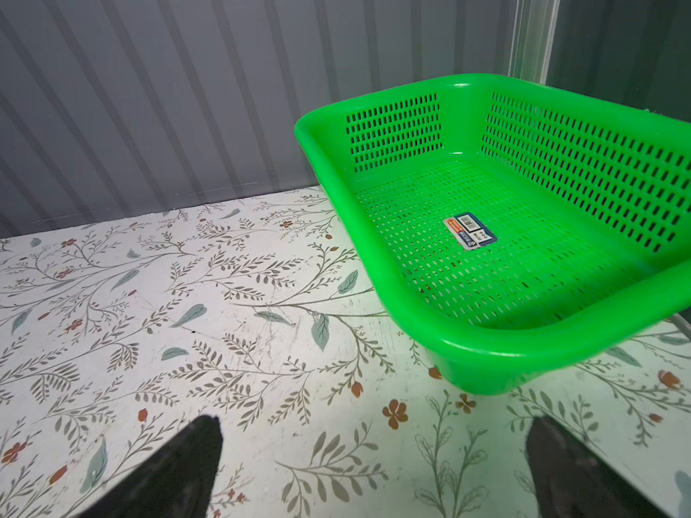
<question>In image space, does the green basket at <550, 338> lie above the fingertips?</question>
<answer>Yes</answer>
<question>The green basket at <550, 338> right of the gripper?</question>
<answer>Yes</answer>
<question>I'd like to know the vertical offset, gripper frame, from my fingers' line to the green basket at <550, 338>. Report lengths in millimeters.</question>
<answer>4 mm up</answer>
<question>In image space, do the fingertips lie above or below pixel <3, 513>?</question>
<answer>Above</answer>
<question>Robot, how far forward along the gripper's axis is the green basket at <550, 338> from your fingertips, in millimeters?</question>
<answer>Approx. 33 mm</answer>
